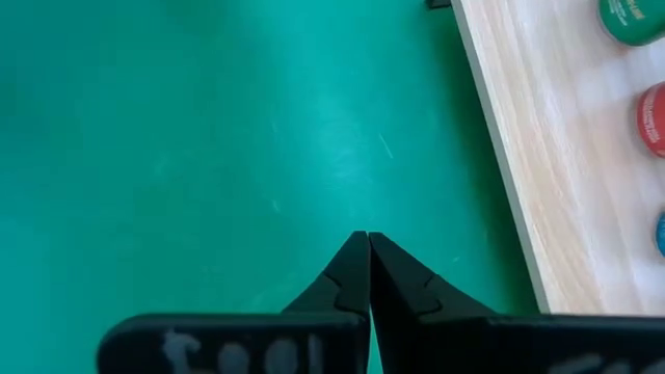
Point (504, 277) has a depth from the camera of 296 mm.
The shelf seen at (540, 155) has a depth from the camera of 262 mm.
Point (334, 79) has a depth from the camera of 286 mm.
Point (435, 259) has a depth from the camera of 287 mm.
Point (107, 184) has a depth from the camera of 248 mm.
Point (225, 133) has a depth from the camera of 266 mm.
